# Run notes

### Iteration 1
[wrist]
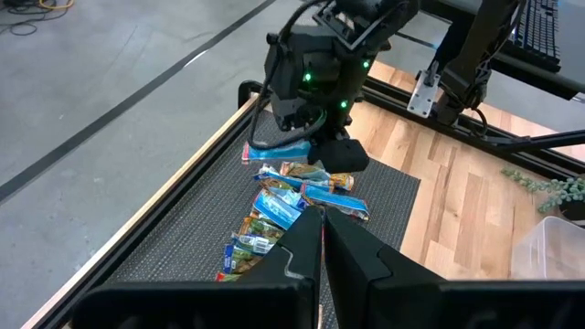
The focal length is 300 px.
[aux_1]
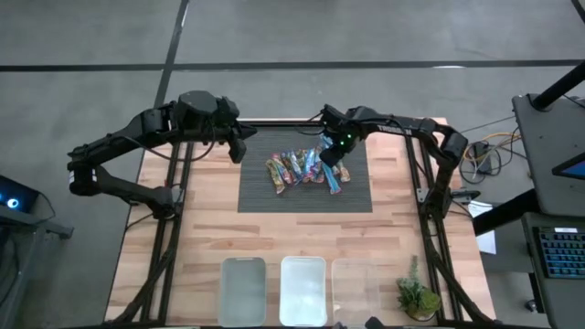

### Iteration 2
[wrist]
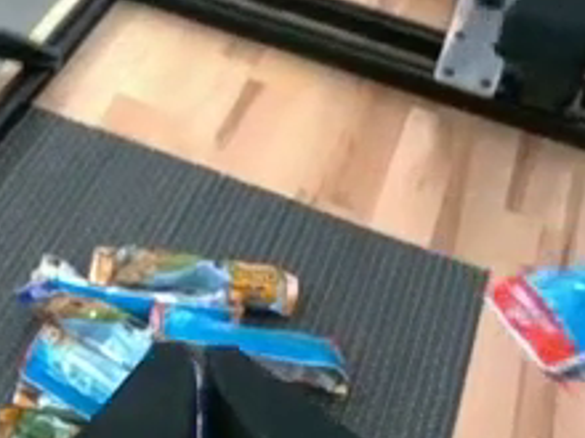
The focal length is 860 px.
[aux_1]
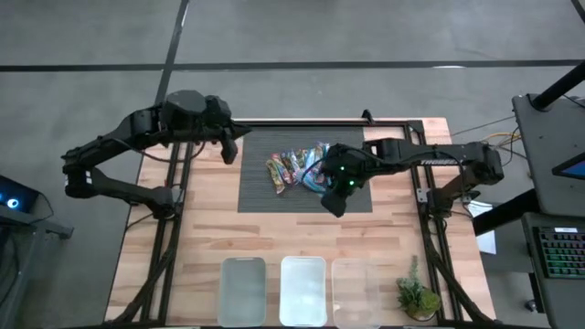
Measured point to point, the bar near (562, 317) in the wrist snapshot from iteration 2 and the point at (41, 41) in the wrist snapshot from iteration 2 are 52 cm apart.
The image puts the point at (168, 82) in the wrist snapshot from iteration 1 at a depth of 189 cm.
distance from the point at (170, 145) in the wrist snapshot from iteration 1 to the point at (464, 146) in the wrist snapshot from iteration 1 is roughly 140 cm
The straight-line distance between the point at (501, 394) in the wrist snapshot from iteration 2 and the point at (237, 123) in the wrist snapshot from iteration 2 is 27 cm.
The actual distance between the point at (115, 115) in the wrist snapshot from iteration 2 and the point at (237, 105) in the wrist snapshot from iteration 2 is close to 10 cm.
